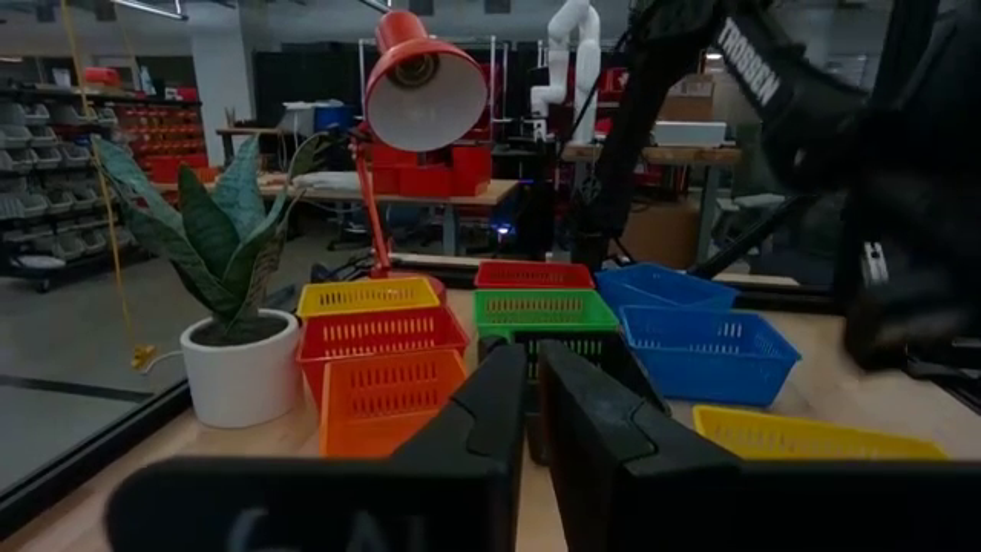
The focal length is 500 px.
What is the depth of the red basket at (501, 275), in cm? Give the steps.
Real size ≈ 16.2 cm
Edge pixels: (477, 274), (589, 275)
Size in pixels = √((589 - 477)² + (275 - 274)²) = 112 px
Distance from the camera = focal length · real size / size in pixels = 500 · 16.2 / 112 = 72.3 cm
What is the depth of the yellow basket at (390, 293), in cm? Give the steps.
Real size ≈ 16.1 cm
Edge pixels: (300, 302), (432, 289)
Size in pixels = √((432 - 300)² + (302 - 289)²) = 133 px
Distance from the camera = focal length · real size / size in pixels = 500 · 16.1 / 133 = 60.5 cm
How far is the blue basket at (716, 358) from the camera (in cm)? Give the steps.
Real size ≈ 14.4 cm
Edge pixels: (635, 350), (794, 362)
Size in pixels = √((794 - 635)² + (362 - 350)²) = 159 px
Distance from the camera = focal length · real size / size in pixels = 500 · 14.4 / 159 = 45.3 cm
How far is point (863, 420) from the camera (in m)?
0.477
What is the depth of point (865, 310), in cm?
23.8
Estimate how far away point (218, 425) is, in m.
0.443
